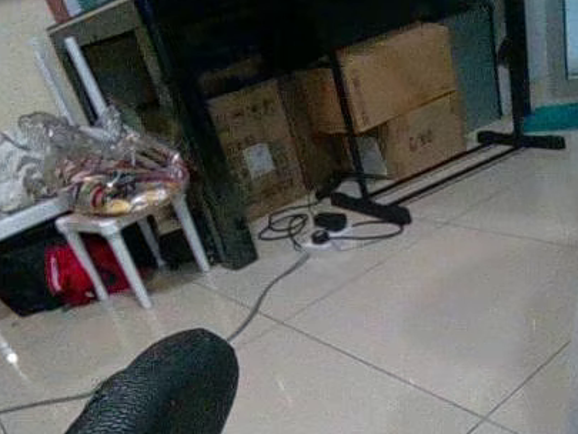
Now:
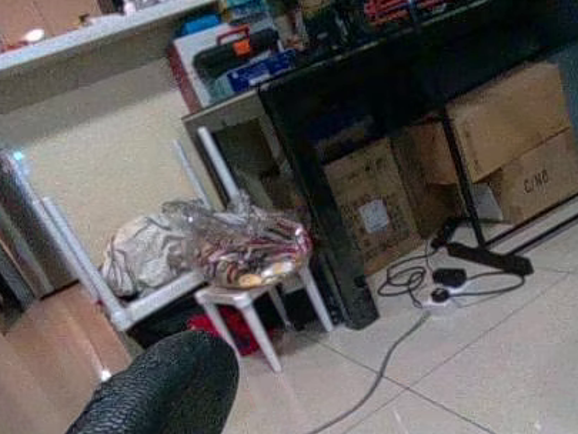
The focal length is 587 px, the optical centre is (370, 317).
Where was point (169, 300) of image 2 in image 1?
[24, 227]
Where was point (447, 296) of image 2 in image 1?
[327, 238]
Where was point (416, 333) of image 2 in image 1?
[294, 273]
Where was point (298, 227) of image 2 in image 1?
[175, 155]
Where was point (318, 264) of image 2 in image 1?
[197, 201]
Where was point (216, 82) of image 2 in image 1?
out of view
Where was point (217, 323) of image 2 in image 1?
[80, 254]
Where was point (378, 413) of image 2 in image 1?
[251, 345]
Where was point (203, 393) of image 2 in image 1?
on the gripper
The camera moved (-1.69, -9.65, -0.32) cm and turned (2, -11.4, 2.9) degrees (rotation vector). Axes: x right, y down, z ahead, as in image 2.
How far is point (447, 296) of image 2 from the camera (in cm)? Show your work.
Same point in image 1: (327, 238)
Lens distortion: small
Without the rotation = (327, 238) rotated by (-2, 11.4, -2.9) degrees = (441, 258)
Shift in y = 258 - 296 = -38 px
Pixels from centre = 258 - 317 = -59 px
Depth = (focal length * move down - pixels from centre * move ahead) / shift = (587 * (-9.65) - (-59) * (-0.32)) / (-38) = (-5664.55 - 18.88) / (-38) = -5683.43 / (-38) = 149.6 cm
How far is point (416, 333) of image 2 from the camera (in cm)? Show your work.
Same point in image 1: (294, 273)
Lens distortion: small
Without the rotation = (294, 273) rotated by (-2, 11.4, -2.9) degrees = (410, 295)
Shift in y = 295 - 333 = -38 px
Pixels from centre = 295 - 317 = -22 px
Depth = (focal length * move down - pixels from centre * move ahead) / shift = (587 * (-9.65) - (-22) * (-0.32)) / (-38) = (-5664.55 - 7.04) / (-38) = -5671.59 / (-38) = 149.3 cm
